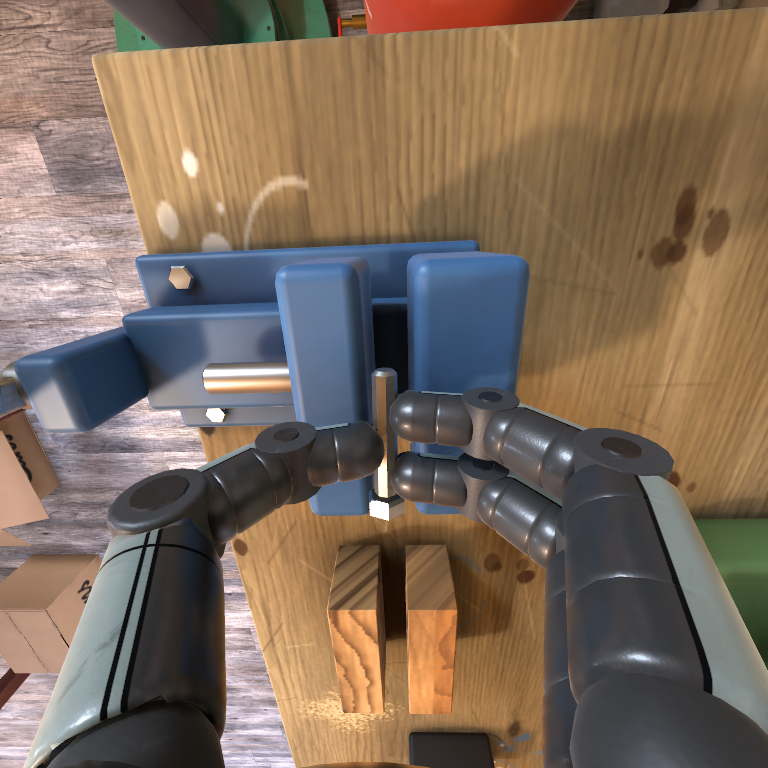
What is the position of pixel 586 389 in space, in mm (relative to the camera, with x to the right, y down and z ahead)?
(145, 4, 243)

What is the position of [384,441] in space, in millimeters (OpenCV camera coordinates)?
(0, 19, 109)

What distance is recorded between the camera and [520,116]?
183 millimetres

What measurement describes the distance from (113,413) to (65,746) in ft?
0.567

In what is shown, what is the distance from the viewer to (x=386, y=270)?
0.202 m

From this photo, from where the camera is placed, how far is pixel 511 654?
0.362 meters

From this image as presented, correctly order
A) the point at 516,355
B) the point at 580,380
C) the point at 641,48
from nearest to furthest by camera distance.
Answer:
the point at 516,355
the point at 641,48
the point at 580,380

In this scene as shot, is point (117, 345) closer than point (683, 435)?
Yes

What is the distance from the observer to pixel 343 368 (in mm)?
124

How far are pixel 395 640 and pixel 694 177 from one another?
453mm

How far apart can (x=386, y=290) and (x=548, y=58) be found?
0.142 metres

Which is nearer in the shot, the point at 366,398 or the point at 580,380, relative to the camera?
the point at 366,398

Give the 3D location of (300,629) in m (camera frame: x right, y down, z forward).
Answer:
(-0.088, 0.258, 0.355)

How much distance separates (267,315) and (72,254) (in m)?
1.342

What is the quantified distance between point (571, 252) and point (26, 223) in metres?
1.537

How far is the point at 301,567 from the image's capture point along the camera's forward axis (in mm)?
320

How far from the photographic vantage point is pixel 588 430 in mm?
78

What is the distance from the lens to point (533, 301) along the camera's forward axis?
220 millimetres

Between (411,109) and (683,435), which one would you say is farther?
(683,435)

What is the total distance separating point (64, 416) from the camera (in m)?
0.159

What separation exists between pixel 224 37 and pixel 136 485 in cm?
99.6

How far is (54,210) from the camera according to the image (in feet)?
3.380

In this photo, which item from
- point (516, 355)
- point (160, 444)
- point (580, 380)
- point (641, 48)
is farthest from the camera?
point (160, 444)
